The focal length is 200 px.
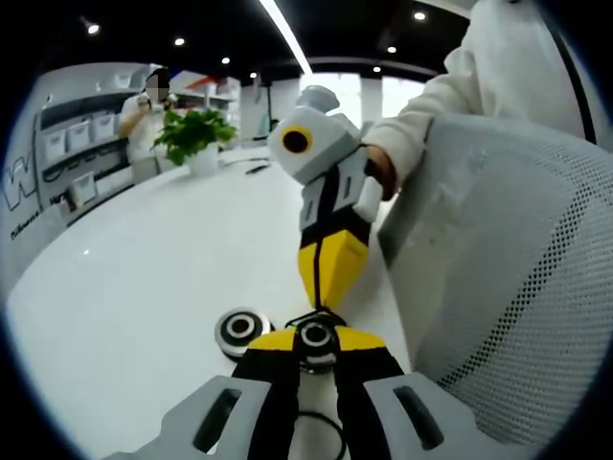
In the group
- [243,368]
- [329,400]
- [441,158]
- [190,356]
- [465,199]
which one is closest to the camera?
[243,368]

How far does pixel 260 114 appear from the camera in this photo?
3810 millimetres

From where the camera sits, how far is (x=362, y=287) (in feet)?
0.61

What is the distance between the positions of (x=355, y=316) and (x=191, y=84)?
13.348 ft

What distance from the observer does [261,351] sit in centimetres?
7.8

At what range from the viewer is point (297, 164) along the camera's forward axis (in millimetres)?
181

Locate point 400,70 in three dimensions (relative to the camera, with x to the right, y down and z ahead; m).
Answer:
(2.084, -3.876, 3.281)

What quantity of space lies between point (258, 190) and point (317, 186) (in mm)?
317

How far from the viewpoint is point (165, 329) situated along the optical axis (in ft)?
0.44

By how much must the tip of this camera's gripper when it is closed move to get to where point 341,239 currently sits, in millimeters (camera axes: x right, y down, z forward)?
(15, -56, 10)

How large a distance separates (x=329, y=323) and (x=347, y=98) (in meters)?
4.99

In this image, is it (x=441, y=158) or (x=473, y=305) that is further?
(x=441, y=158)

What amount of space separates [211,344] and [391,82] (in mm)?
5406

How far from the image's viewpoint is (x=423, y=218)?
0.713ft

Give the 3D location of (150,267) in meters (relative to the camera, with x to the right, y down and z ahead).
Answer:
(-0.216, 0.043, 0.208)

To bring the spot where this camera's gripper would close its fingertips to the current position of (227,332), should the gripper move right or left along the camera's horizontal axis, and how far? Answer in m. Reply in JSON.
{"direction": "left", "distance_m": 0.061}

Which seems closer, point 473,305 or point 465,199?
point 473,305

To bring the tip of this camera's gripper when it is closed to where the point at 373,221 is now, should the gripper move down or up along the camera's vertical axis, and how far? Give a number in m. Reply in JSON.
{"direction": "up", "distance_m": 0.068}

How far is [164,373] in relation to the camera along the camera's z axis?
0.316 ft

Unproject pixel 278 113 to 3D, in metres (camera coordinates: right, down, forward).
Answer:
(-0.771, -2.767, 4.006)

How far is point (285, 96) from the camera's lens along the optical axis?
3.86 metres

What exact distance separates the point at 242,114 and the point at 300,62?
5.653 feet

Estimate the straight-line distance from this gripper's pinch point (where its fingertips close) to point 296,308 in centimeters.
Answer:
5.4

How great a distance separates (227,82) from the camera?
9.507ft

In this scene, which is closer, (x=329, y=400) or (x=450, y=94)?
(x=329, y=400)

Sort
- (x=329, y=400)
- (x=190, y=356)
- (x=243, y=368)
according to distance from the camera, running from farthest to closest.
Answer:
(x=190, y=356) → (x=329, y=400) → (x=243, y=368)

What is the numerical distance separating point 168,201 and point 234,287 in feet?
1.45
